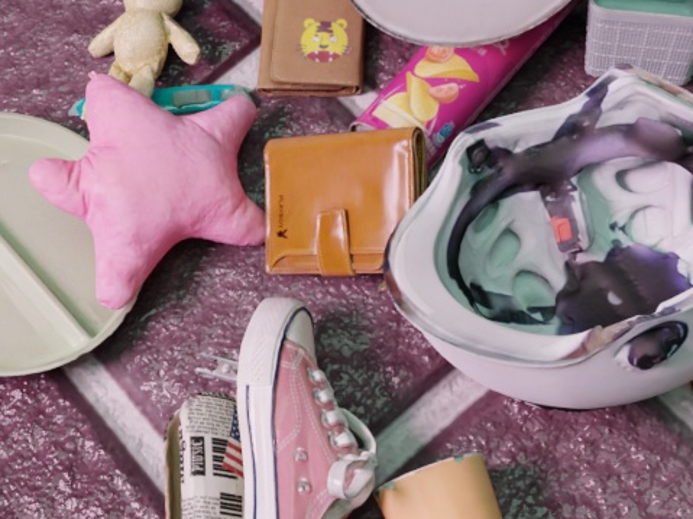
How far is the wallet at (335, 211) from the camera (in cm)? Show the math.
Edge pixels: (265, 183), (425, 183)
True size ≈ 11.9 cm
Size in the image = 425 - 265 = 160 px
Focal length ≈ 1330 px
Depth = focal length × true size / size in the image = 1330 × 11.9 / 160 = 98.9 cm
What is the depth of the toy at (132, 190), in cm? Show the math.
Edge pixels: (117, 79), (117, 310)
True size ≈ 17.7 cm
Size in the image = 310 - 79 = 231 px
Depth = focal length × true size / size in the image = 1330 × 17.7 / 231 = 101.9 cm
